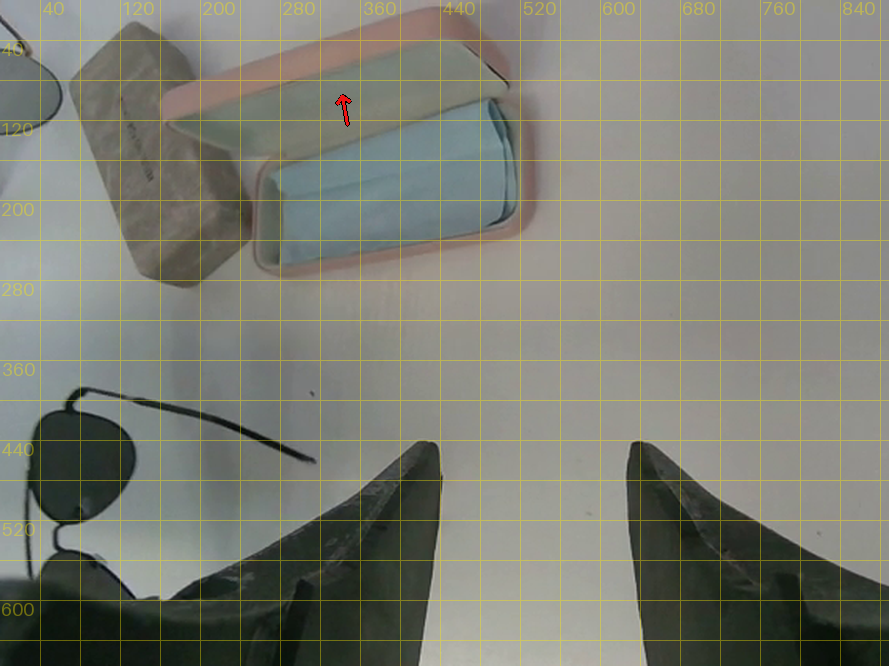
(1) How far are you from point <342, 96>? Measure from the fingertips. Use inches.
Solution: roughly 9.1 inches
